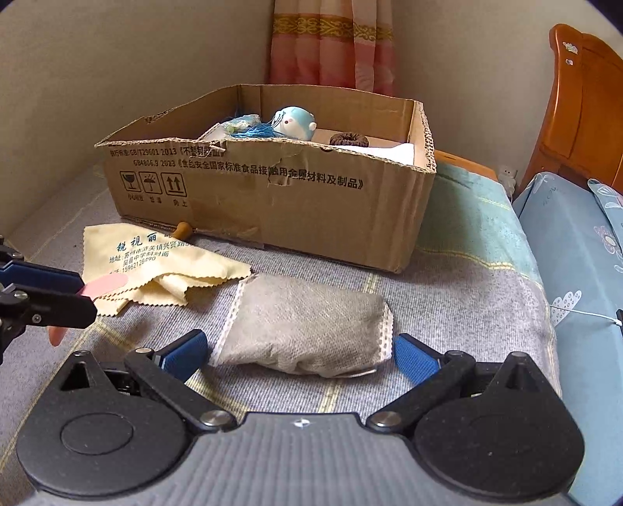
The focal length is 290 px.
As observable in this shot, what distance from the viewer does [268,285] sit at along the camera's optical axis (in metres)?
0.161

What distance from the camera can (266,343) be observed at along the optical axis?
13.0 centimetres

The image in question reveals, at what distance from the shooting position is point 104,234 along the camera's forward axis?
0.190 m

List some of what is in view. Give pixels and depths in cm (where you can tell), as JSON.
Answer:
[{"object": "blue plush ball", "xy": [294, 122], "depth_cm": 25.8}, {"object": "open cardboard box", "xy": [272, 202], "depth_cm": 17.0}, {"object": "brown scrunchie", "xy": [348, 139], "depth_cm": 29.3}, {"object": "pink strip", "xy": [104, 280]}, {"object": "grey fabric pouch", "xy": [304, 323], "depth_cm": 13.8}]

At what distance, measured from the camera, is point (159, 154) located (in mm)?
166

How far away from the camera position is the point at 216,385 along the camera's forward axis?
13.2 centimetres

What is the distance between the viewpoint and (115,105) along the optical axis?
333 millimetres

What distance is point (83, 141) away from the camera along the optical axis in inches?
12.02

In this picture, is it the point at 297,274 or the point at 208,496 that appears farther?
the point at 297,274

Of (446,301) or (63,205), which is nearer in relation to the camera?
(446,301)

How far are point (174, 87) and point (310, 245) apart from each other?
0.477m

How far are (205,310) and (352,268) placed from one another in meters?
0.097

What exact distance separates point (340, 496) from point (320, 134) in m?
0.367

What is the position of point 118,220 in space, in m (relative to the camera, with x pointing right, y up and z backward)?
(-0.169, 0.043, -0.226)

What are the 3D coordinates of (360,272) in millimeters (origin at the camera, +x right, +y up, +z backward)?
(37, -4, -186)

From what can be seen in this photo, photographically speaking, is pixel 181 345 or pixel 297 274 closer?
pixel 181 345

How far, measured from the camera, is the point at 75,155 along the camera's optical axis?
30.2 centimetres

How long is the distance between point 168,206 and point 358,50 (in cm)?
69.5
